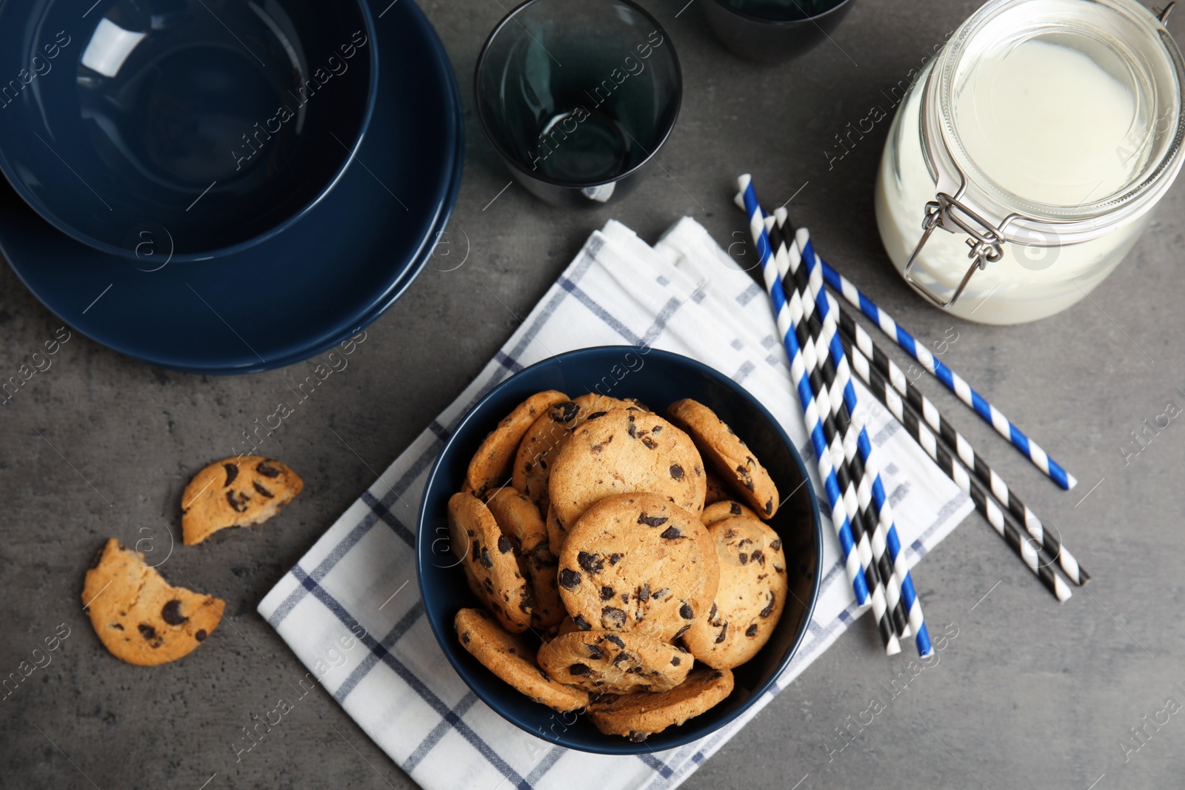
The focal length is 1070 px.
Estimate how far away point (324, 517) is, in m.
0.489
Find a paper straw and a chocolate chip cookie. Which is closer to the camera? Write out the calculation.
Paper straw: at (805, 396), depth: about 47.8 cm
Chocolate chip cookie: at (638, 566), depth: about 37.6 cm
Compare the depths: 37.6 < 47.8
Closer: chocolate chip cookie
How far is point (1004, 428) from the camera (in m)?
0.482
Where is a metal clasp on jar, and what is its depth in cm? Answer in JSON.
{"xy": [952, 224], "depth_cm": 40.6}
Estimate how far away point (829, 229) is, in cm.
49.8
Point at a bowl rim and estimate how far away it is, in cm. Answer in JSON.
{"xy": [815, 517], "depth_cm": 41.1}
